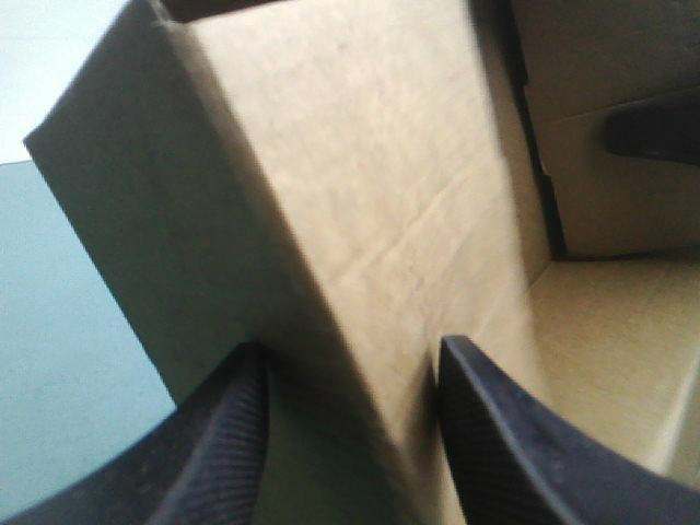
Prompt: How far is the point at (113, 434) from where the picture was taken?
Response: Roughly 41.7 cm from the viewpoint.

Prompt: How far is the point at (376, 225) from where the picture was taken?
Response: Roughly 11.6 cm from the viewpoint.

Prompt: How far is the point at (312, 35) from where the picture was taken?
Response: Roughly 10.7 cm from the viewpoint.

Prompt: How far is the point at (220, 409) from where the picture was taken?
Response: Roughly 8.7 cm from the viewpoint.

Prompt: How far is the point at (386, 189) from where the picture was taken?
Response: Roughly 12.3 cm from the viewpoint.

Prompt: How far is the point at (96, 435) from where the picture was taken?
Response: Roughly 41.1 cm from the viewpoint.

